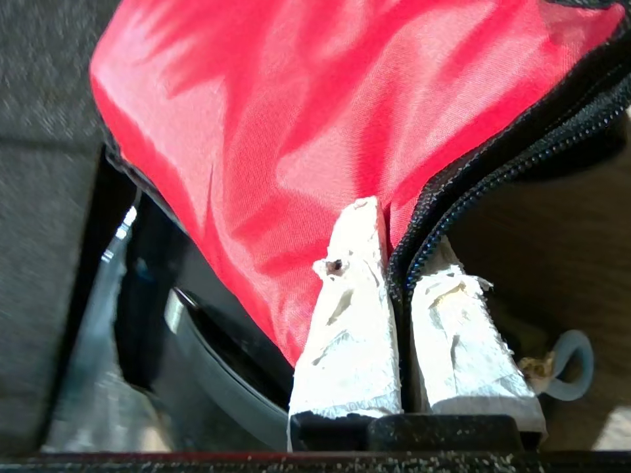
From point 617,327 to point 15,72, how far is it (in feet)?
2.08

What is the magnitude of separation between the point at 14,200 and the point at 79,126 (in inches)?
5.05

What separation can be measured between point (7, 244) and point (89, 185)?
125mm

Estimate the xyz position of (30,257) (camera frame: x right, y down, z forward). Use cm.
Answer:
(-39.2, 2.9, 61.6)

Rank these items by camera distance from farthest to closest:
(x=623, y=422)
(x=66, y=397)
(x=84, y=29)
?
(x=66, y=397) > (x=84, y=29) > (x=623, y=422)

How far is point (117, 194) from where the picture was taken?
66.6cm

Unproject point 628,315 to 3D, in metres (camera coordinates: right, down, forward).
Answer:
(0.204, 0.052, 0.256)

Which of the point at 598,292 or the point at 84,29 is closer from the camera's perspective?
the point at 598,292

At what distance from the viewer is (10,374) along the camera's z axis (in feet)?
2.18

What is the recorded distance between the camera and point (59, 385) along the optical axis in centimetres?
72.1

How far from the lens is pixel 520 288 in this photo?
0.30 meters

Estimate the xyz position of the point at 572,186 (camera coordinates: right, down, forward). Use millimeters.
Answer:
(179, -35, 278)

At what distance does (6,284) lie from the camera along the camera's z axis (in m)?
0.61

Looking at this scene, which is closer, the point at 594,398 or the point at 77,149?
the point at 594,398

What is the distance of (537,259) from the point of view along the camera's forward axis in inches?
11.54

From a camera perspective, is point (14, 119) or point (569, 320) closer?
point (569, 320)

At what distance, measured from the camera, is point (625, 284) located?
0.846ft

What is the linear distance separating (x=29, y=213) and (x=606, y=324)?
2.188 feet

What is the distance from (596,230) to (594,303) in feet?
0.16

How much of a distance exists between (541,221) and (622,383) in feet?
0.39

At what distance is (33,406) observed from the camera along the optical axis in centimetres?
70.8

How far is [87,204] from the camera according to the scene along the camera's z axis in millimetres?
635

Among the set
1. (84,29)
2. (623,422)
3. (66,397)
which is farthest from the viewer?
(66,397)
